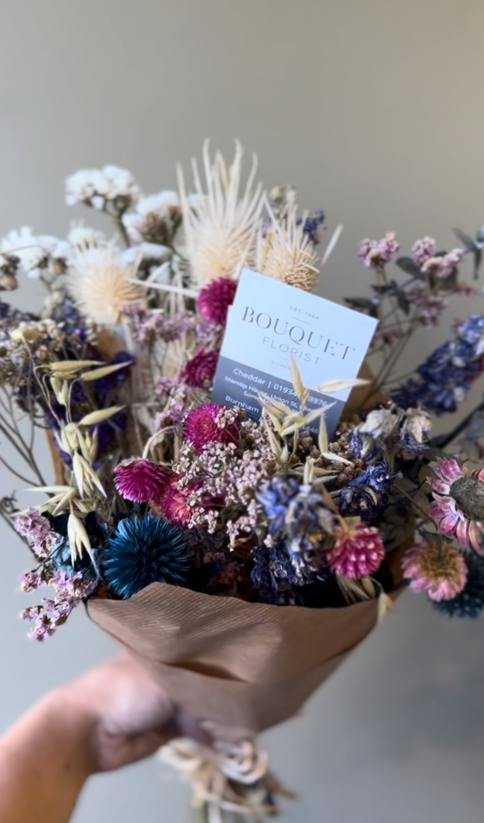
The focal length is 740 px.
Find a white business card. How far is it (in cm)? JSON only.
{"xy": [283, 337], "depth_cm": 28.1}
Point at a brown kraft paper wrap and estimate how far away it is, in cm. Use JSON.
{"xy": [233, 652], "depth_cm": 30.8}
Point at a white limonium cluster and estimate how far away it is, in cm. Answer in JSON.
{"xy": [103, 189], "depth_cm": 34.9}
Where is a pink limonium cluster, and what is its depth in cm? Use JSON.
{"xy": [57, 604], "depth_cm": 25.4}
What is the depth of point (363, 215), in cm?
43.0
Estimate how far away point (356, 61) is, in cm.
41.3
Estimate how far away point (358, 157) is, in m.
0.425
